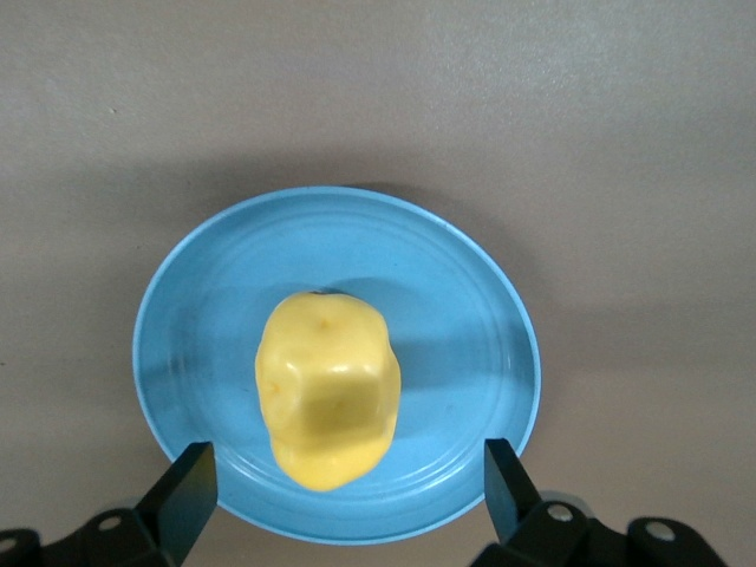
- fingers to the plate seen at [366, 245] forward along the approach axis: 6 cm
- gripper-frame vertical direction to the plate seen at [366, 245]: up
